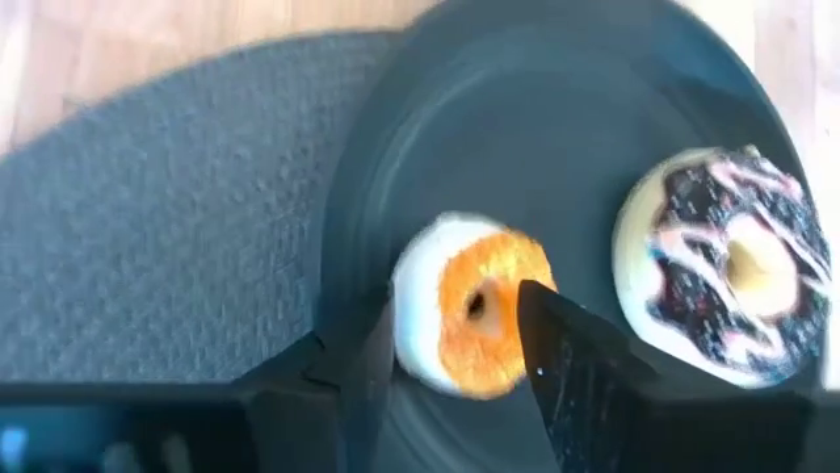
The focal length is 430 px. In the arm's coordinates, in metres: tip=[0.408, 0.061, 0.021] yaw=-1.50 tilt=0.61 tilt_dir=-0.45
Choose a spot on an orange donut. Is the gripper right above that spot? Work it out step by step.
Orange donut: pixel (469, 319)
Going straight down, the gripper lands at: (455, 307)
Offset right in the image: about 0.005 m
Offset up in the image: about -0.003 m
Image right, in the arm's axes = (cos(yaw), sin(yaw)) = (cos(-1.50), sin(-1.50)) = (0.071, -0.997)
Image up, in the arm's axes = (-sin(yaw), cos(yaw)) = (0.997, 0.071)
Move = offset right * image right + offset up * image up = 0.005 * (0.071, -0.997) + (-0.003) * (0.997, 0.071) = (-0.003, -0.005) m
New position = tip + move = (0.408, 0.061) + (-0.003, -0.005) = (0.405, 0.056) m
Distance to move = sqrt((-0.003)^2 + (-0.005)^2) = 0.006 m
Lined up (within 0.02 m)? 0.006 < 0.02, so yes
